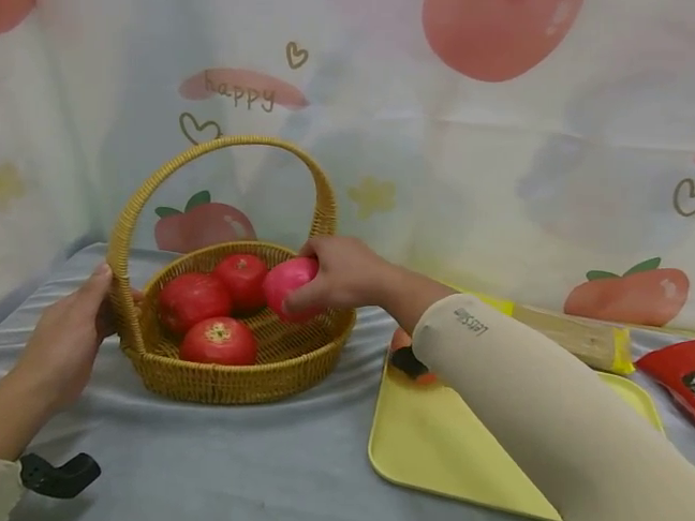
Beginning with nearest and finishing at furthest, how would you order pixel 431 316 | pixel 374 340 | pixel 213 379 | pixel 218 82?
pixel 431 316
pixel 213 379
pixel 218 82
pixel 374 340

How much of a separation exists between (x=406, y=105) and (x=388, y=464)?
1.419 ft

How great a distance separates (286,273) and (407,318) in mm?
162

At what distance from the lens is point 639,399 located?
594 millimetres

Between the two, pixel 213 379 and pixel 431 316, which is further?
pixel 213 379

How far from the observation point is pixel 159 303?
58.4cm

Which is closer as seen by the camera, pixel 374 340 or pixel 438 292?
pixel 438 292

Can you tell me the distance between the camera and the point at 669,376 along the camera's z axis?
0.607 m

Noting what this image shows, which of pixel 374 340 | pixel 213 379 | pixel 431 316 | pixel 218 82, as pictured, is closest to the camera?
pixel 431 316

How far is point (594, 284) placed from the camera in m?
0.702

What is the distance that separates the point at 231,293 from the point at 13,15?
437mm

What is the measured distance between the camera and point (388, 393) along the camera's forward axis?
567 mm

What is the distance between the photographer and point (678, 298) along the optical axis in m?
0.710

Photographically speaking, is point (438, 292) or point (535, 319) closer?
point (438, 292)

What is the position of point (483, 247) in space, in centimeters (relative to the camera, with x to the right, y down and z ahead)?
(18.2, -1.9, 68.3)

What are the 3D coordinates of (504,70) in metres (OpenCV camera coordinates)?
(0.168, -0.228, 0.549)

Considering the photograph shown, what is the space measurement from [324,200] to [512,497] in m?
0.379

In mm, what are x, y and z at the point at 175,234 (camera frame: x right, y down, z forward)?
(-252, -43, 719)

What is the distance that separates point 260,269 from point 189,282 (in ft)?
0.323

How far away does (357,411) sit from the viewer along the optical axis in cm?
53.1

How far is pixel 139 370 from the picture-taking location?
49.5 cm

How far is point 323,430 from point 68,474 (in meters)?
0.232

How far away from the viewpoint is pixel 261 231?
0.709m
